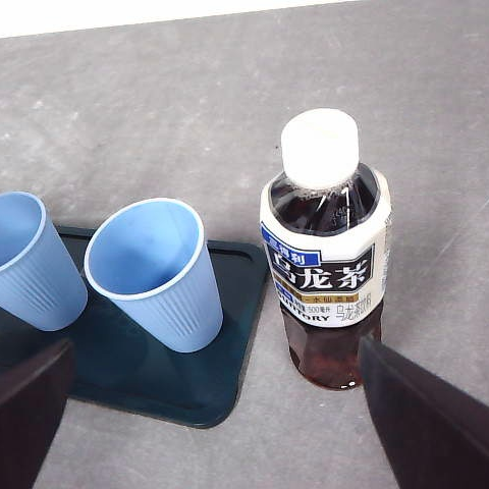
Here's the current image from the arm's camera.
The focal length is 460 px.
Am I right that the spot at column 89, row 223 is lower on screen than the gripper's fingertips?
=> no
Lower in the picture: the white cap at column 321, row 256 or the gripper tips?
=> the gripper tips
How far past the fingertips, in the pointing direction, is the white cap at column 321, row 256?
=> 0.081 metres
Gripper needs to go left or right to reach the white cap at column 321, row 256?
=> right
